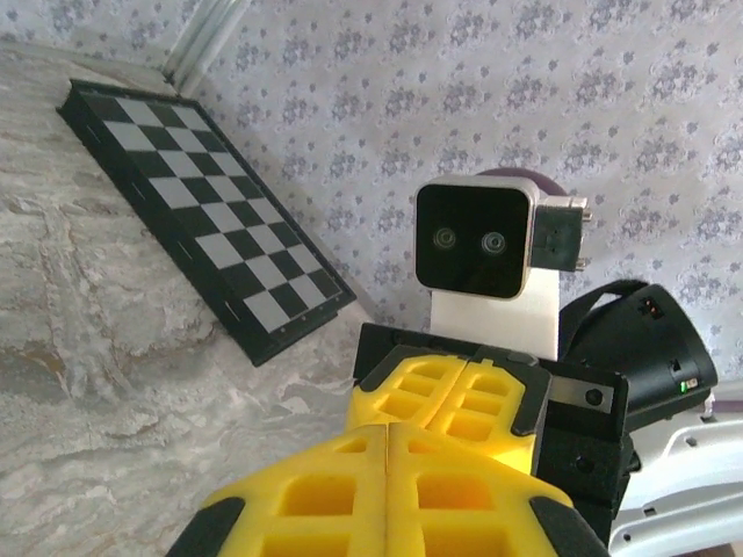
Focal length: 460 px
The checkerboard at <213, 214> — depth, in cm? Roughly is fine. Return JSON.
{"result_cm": 50}

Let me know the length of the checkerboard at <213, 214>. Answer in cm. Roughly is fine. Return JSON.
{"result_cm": 36}

